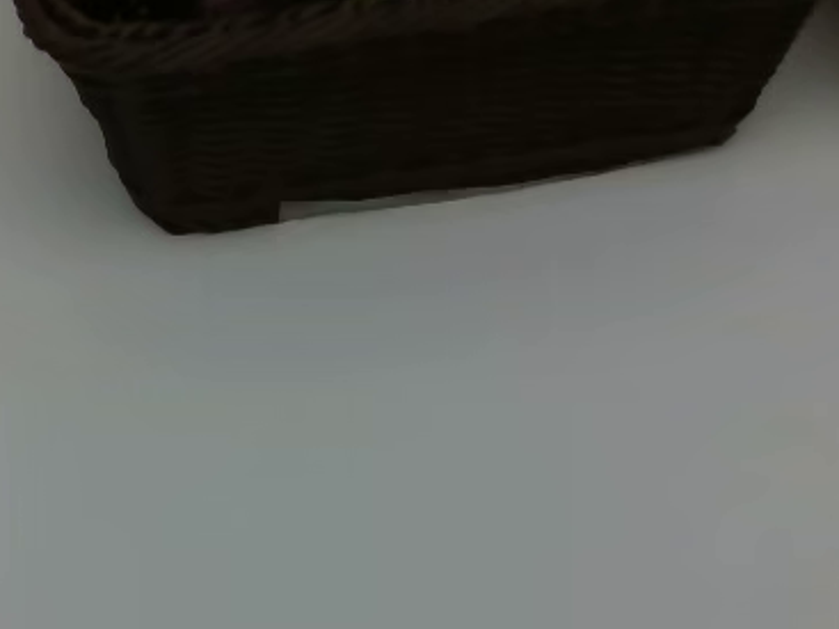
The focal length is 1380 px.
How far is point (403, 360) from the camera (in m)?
0.477
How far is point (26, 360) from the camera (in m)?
0.481
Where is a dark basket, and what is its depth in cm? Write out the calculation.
Location: (579, 67)
Opposite edges: (81, 98), (757, 98)
Apparent span = 757 − 81 = 676 px
Actual span ≈ 24.7 cm
Depth = focal length × actual span ÷ apparent span = 1380 × 24.7 ÷ 676 = 50.4 cm
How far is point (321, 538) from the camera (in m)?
0.434
